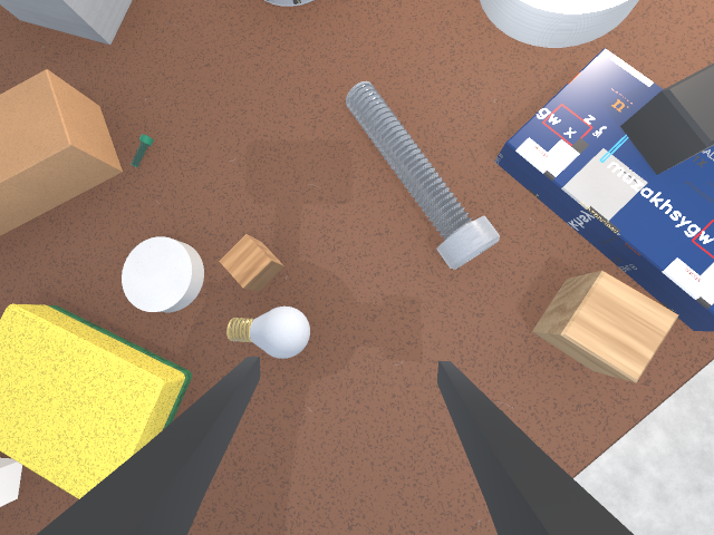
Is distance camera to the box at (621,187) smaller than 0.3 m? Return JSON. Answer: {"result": true}
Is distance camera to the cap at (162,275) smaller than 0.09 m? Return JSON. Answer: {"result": false}
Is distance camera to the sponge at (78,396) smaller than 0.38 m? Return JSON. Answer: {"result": true}
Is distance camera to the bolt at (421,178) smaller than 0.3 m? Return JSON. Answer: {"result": true}
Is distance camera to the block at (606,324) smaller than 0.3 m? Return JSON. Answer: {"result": true}
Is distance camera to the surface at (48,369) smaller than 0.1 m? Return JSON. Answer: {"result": false}
